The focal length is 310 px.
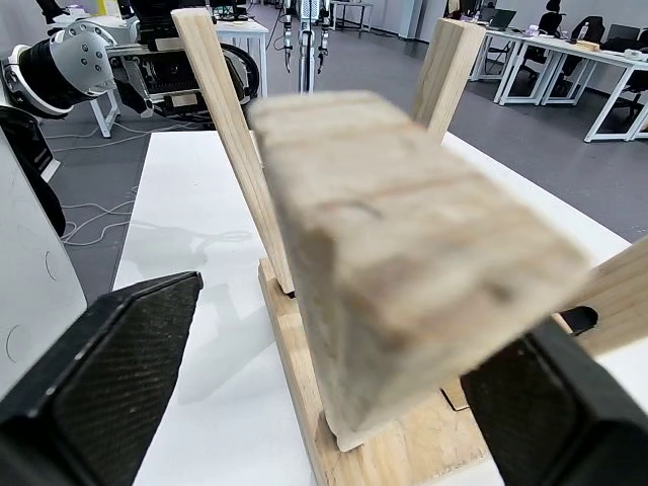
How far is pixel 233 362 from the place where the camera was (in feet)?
0.881

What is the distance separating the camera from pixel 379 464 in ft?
0.654

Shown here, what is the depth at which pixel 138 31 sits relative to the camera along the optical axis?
250mm

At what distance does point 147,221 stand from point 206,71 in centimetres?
33.3

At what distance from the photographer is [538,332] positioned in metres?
0.060

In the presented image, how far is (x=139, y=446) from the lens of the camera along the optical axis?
67 millimetres

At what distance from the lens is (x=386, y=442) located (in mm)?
208

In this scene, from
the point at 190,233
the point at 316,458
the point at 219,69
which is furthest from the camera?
the point at 190,233

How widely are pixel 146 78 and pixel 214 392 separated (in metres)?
0.277

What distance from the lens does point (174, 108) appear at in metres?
0.282

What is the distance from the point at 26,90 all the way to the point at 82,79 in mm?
62

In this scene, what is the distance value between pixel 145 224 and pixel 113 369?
1.348 ft

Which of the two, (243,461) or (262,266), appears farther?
(262,266)

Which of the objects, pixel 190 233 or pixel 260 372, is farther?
pixel 190 233

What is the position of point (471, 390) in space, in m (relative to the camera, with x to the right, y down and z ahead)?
(0.039, 0.033, 0.080)

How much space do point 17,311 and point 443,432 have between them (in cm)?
27.7

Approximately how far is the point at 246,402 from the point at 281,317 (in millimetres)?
73

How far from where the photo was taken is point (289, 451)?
220 mm

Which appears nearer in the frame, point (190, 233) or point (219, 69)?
point (219, 69)

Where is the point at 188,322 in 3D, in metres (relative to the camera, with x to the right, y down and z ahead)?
(-0.040, 0.018, 0.095)

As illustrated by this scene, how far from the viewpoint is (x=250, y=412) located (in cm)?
23.8

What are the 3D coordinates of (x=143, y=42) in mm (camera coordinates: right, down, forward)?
(-146, -183, 254)

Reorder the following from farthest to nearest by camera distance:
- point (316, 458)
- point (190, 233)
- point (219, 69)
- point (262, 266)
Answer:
1. point (190, 233)
2. point (262, 266)
3. point (316, 458)
4. point (219, 69)
